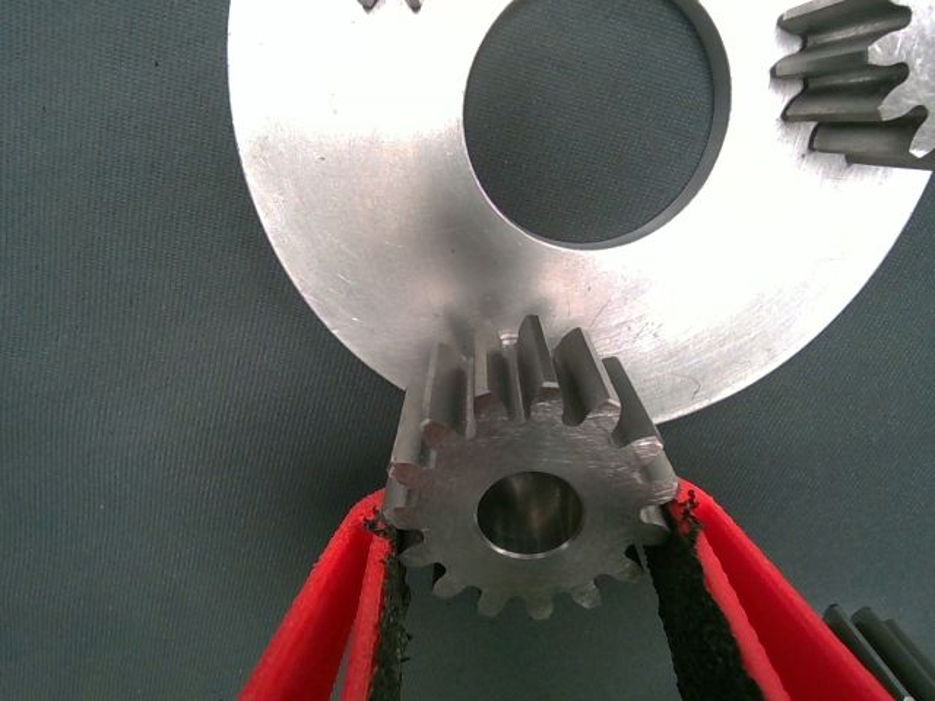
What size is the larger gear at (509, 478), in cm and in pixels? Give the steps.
Real span ~ 3.8 cm
Opposite edges: (394, 523), (652, 423)
Span in the image = sqrt((652 - 394)**2 + (523 - 423)**2) = 277 px
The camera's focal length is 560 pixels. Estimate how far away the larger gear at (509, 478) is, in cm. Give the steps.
Distance = focal length * real span / span in the image = 560 * 3.8 / 277 = 7.7 cm
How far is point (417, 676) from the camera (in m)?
0.166
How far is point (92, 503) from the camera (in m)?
0.141
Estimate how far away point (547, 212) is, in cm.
11.6
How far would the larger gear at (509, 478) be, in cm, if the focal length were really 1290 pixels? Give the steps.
Distance = focal length * real span / span in the image = 1290 * 3.8 / 277 = 17.7 cm
